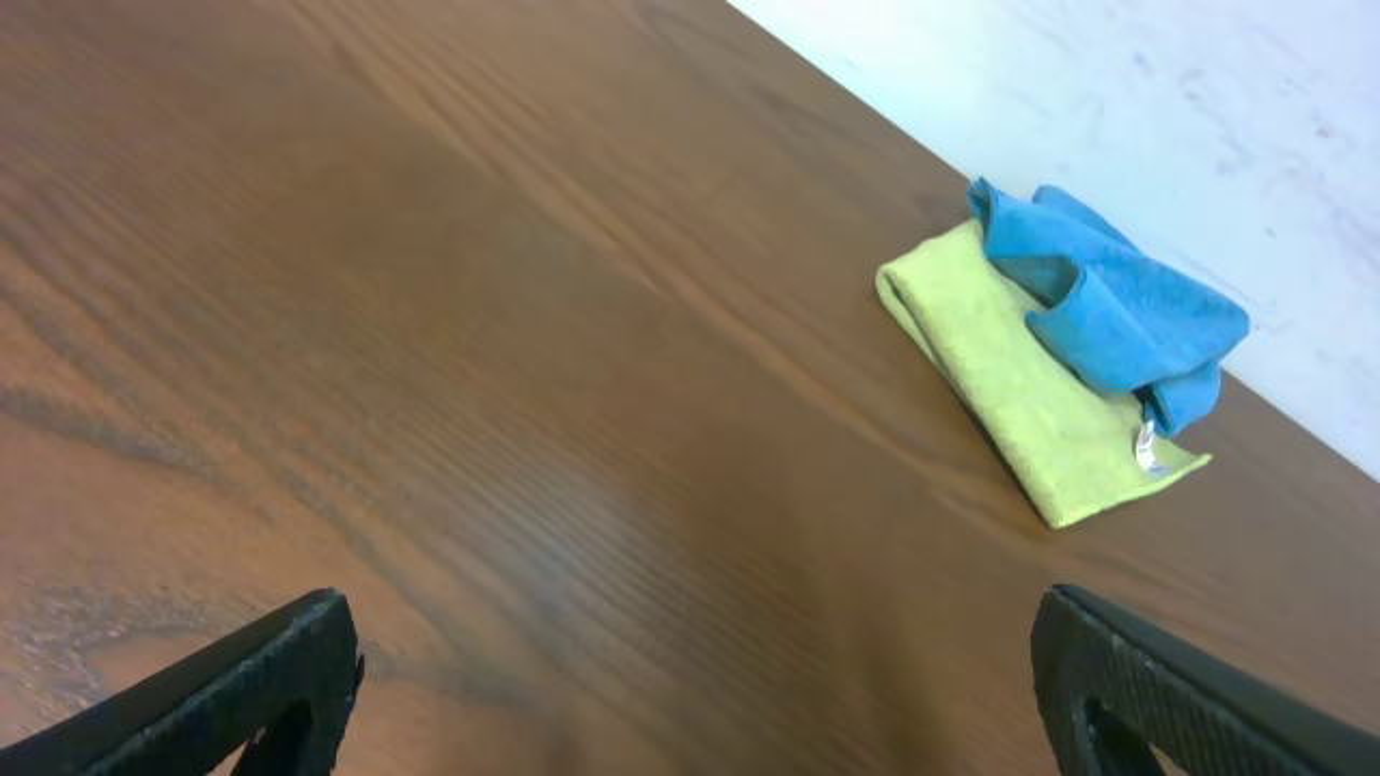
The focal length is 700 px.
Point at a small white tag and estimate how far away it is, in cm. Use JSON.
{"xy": [1148, 460], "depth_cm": 41.8}
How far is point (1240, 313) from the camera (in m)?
0.466
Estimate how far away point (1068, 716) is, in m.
0.087
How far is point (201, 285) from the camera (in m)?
0.229
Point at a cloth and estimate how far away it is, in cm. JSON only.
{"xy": [1061, 430], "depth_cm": 38.0}
